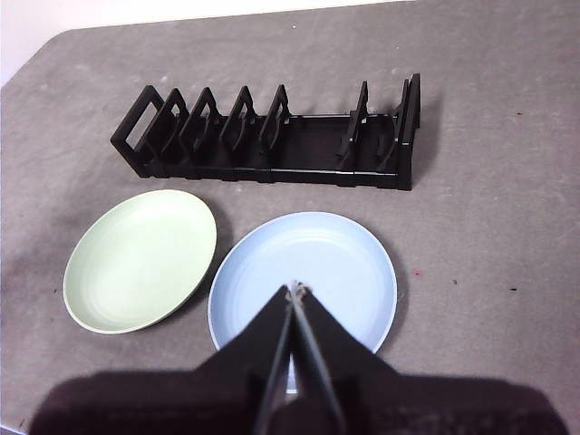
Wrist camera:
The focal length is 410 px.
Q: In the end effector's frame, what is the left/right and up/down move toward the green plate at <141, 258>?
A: left 20.0 cm, then down 17.1 cm
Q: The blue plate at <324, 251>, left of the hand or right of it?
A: right
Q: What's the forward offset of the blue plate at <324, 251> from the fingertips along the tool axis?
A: 31.2 cm
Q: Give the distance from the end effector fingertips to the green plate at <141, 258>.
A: 44.4 cm
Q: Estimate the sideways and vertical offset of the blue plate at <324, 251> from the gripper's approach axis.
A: right 3.3 cm, then down 13.8 cm
